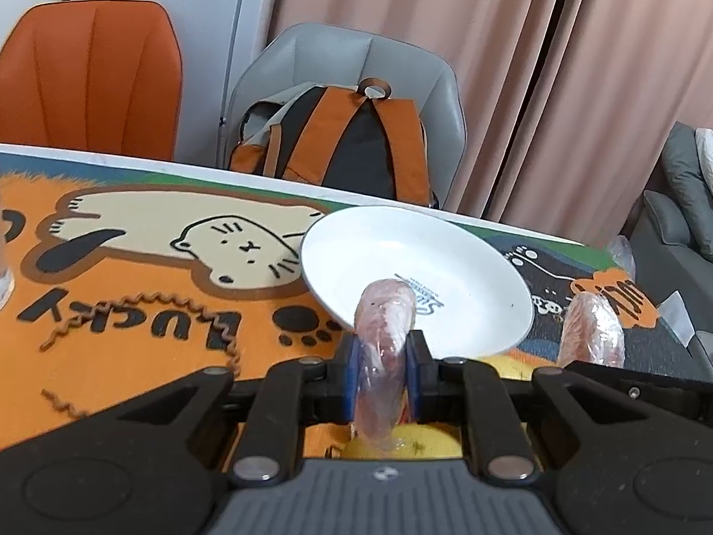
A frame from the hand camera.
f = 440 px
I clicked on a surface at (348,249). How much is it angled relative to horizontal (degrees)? 33
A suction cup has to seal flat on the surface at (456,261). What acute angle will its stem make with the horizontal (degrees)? 52
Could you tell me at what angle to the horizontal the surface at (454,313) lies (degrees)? 1
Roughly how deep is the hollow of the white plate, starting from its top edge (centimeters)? 3.3
